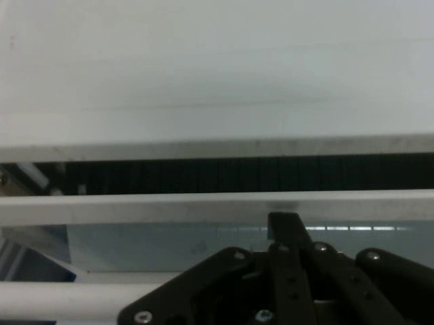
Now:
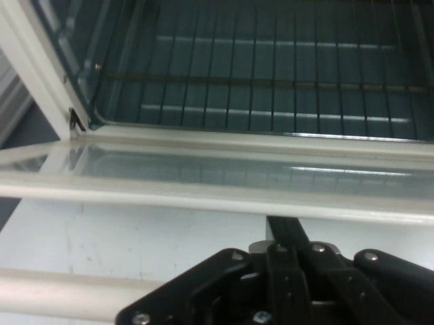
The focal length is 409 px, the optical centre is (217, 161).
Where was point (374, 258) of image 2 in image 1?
on the gripper
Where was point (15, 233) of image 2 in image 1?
out of view
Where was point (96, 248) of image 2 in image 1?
out of view
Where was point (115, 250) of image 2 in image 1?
out of view
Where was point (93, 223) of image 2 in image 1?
out of view
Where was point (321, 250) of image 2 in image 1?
on the gripper
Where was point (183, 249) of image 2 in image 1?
out of view
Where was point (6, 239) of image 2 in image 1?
out of view
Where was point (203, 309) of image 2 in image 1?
on the gripper
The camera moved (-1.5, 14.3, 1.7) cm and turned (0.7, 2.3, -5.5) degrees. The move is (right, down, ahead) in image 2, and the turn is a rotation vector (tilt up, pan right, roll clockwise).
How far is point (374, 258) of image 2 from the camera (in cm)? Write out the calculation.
Same point in image 1: it moves with the camera, so can't triangulate
Depth by eye ≈ 13.4 cm
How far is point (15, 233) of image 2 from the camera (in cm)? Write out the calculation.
Same point in image 1: out of view, so can't triangulate
Depth by eye ≈ 39.9 cm
